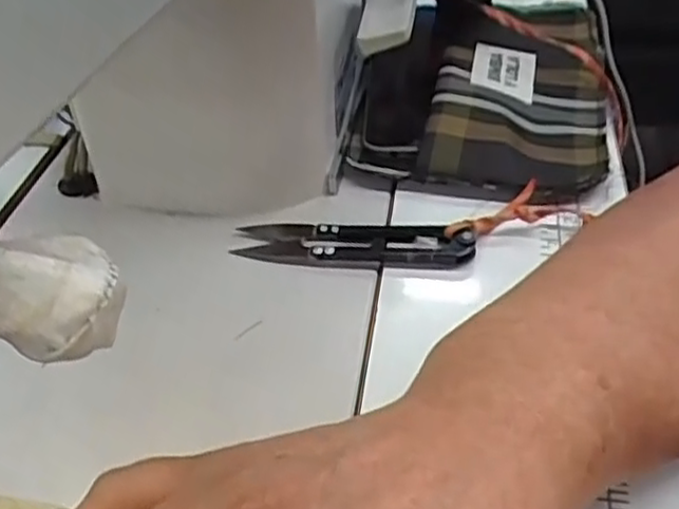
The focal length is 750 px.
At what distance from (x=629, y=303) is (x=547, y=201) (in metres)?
0.119

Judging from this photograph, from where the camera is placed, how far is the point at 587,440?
0.640 ft

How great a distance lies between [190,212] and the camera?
13.66 inches

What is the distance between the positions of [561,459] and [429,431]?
34mm

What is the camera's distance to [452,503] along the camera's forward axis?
6.99 inches

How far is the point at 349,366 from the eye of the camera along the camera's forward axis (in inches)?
11.40

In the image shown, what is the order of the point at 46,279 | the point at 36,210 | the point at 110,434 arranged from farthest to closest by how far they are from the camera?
the point at 36,210
the point at 110,434
the point at 46,279

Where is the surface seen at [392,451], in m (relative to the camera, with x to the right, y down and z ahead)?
(0.013, 0.050, 0.190)

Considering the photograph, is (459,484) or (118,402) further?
(118,402)

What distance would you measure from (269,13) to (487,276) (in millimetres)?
138

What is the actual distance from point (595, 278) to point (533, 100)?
0.184 metres

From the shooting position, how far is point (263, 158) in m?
0.338

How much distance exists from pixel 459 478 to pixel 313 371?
0.370 ft

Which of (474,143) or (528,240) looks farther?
(474,143)

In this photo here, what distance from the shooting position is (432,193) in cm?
34.8

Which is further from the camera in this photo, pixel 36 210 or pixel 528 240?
pixel 36 210

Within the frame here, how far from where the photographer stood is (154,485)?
197 mm

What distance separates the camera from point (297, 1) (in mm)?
293

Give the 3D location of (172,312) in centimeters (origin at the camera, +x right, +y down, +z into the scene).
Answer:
(-6.7, 2.3, 30.2)

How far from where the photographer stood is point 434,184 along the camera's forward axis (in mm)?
346

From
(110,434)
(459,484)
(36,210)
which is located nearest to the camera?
(459,484)

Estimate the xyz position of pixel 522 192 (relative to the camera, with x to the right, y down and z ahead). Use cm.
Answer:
(8.2, -2.8, 33.7)

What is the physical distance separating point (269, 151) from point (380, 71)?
0.112m
